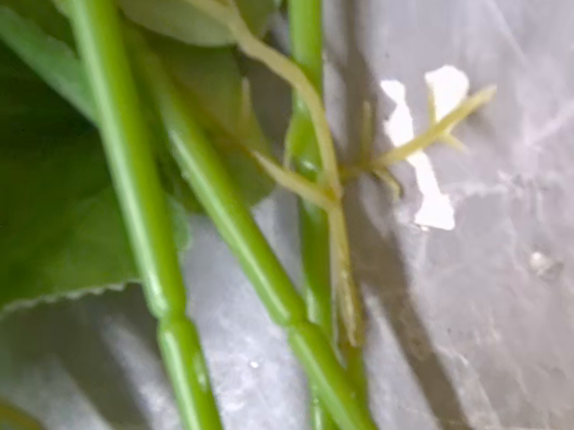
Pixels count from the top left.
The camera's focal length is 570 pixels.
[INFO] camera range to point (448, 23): 9.5 centimeters.
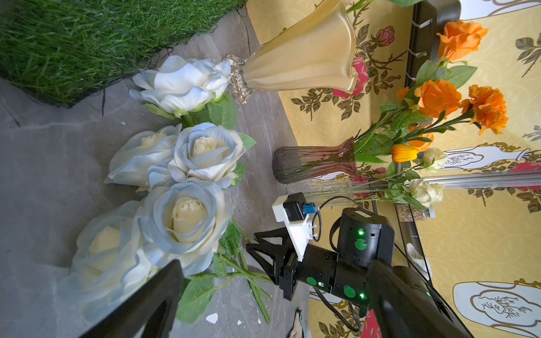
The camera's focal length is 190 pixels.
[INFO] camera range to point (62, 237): 14.5 centimeters.
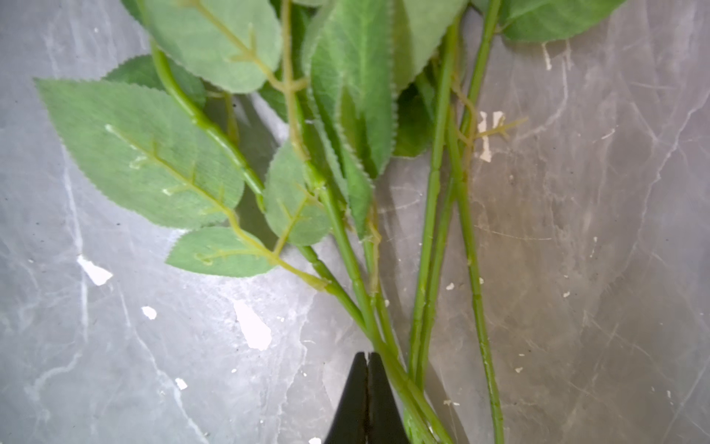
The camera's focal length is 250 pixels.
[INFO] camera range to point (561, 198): 14.1 centimeters.
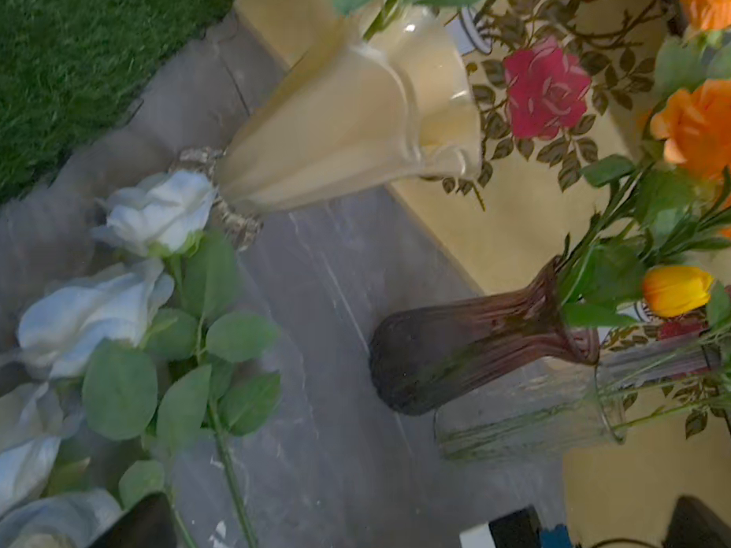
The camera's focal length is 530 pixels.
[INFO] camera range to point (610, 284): 40.5 centimeters.
